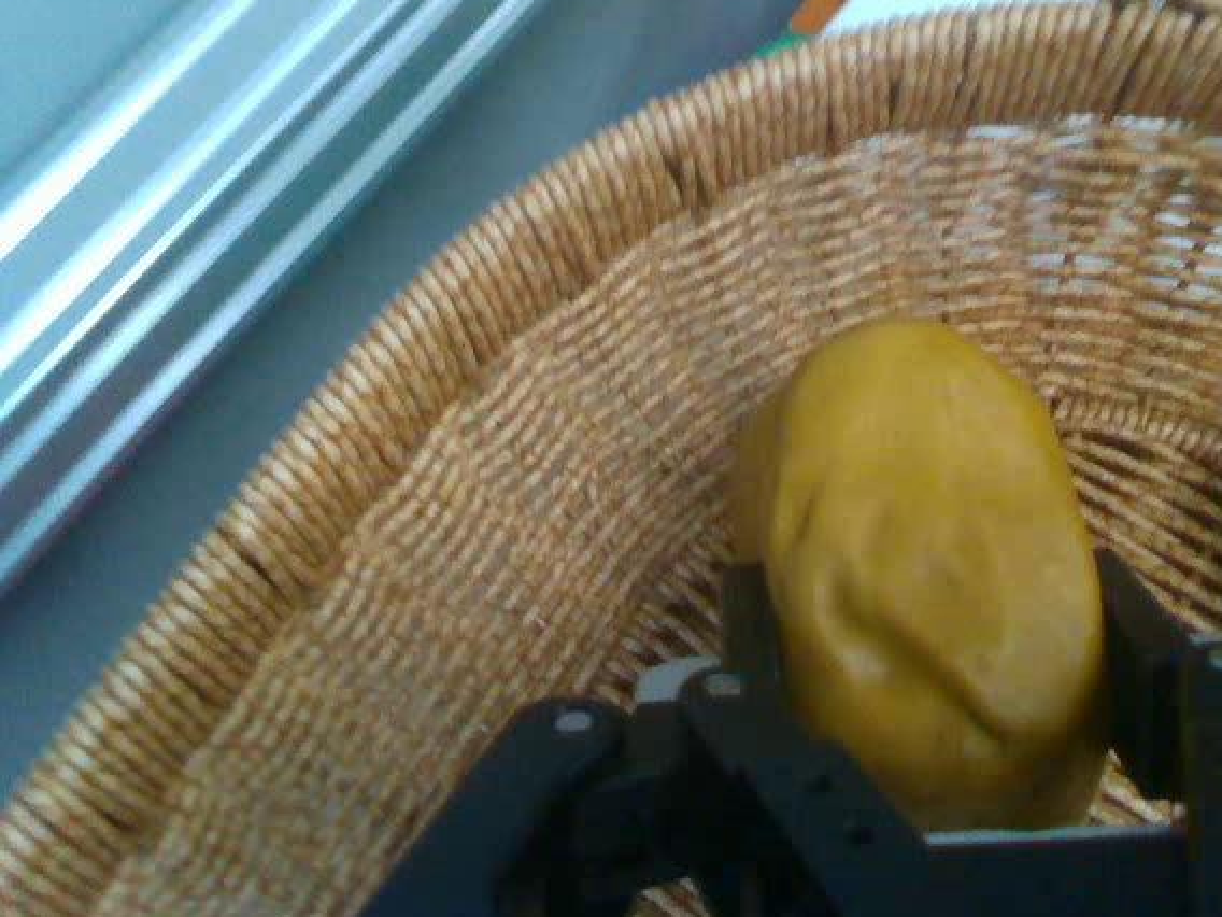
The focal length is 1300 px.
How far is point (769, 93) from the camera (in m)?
0.233
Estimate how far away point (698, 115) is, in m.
0.230
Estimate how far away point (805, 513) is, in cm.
16.9
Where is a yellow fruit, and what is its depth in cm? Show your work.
Pixel: (906, 511)
Endpoints: (781, 630), (1088, 537)
Span in the image = √((1088 − 781)² + (630 − 537)²) = 321 px
Actual span ≈ 4.1 cm
Depth = focal length × actual span / span in the image = 1300 × 4.1 / 321 = 16.6 cm
